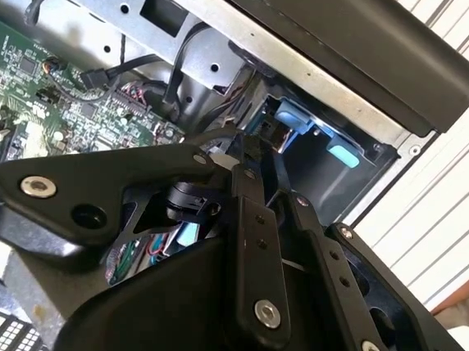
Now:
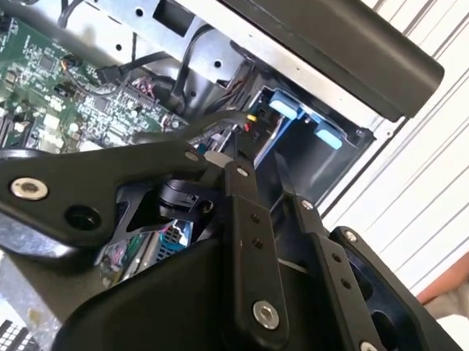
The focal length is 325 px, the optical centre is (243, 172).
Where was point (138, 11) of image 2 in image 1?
[123, 7]
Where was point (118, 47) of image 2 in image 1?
[106, 48]
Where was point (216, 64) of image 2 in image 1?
[213, 68]
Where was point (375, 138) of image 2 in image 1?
[399, 156]
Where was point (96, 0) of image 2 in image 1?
out of view
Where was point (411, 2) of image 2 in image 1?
out of view
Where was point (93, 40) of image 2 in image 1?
[79, 41]
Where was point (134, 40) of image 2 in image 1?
[123, 41]
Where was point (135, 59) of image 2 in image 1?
[124, 62]
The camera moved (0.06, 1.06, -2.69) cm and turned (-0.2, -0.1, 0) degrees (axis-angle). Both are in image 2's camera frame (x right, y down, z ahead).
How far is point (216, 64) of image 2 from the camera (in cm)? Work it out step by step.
Same point in image 1: (213, 68)
Lens distortion: small
Without the rotation = (213, 68) rotated by (0.2, 0.1, 0) degrees = (214, 67)
Parallax in y = 67 − 64 = 3 px, too small to triangulate
Depth by eye ≈ 22.8 cm
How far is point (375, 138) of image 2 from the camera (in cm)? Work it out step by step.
Same point in image 1: (399, 156)
Lens distortion: small
Without the rotation = (399, 156) rotated by (0.2, 0.1, 0) degrees = (400, 155)
Parallax in x = 400 − 375 = 25 px
Pixels from centre = 400 − 243 = 157 px
Depth = (focal length × move right − pixels from centre × move ahead) ÷ parallax = (325 × 0.06 − 157 × (-2.69)) ÷ 25 = (19.5 − (-422.33)) ÷ 25 = 441.83 ÷ 25 = 17.7 cm
